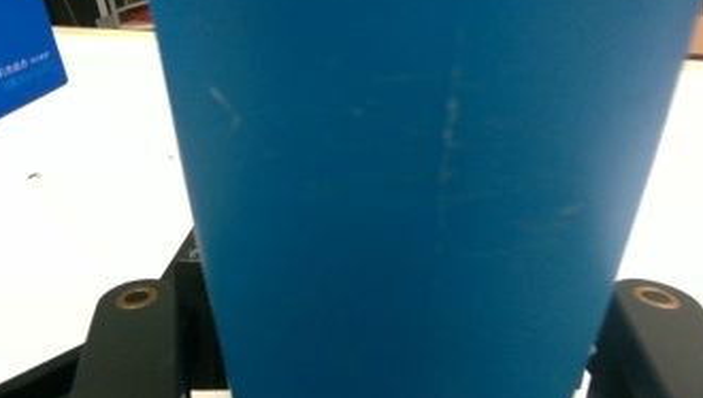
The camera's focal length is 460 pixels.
From the viewpoint of this photo, the bottle seen at (x=405, y=147) is 4.1 centimeters away.
From the viewpoint of this photo, the surface at (x=275, y=301) is 5.3 centimeters away.
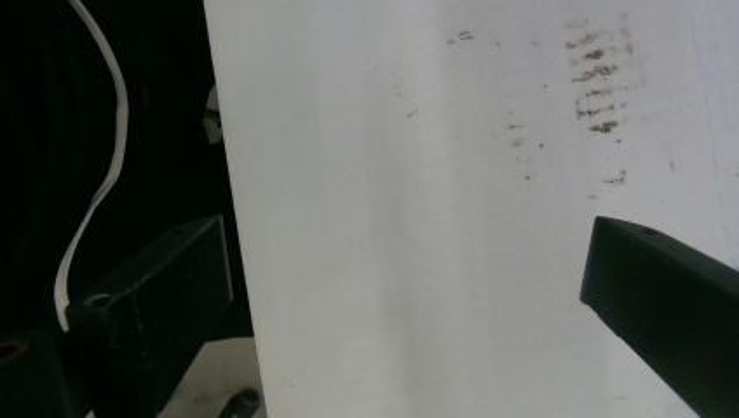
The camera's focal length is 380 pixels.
From the viewpoint of this photo, the surface at (x=326, y=340) is 24.5 centimeters away.
From the viewpoint of this photo, the white sheet seen at (x=419, y=216) is 24.1 centimeters away.
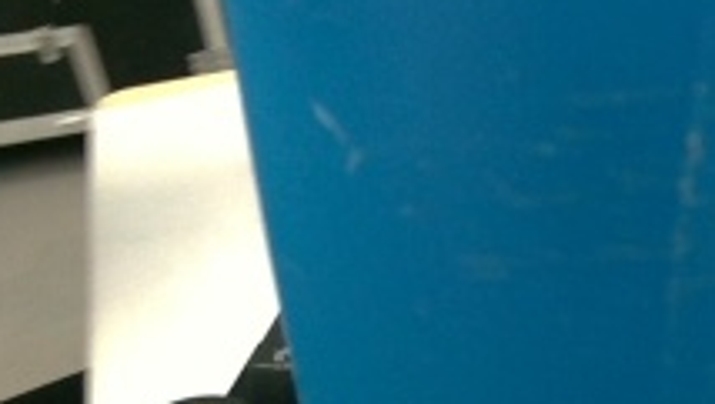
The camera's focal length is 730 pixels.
From the viewpoint of this photo, the surface at (x=339, y=228) is 4.7 centimeters away.
From the viewpoint of this photo, the surface at (x=342, y=232) is 4.7 centimeters away.
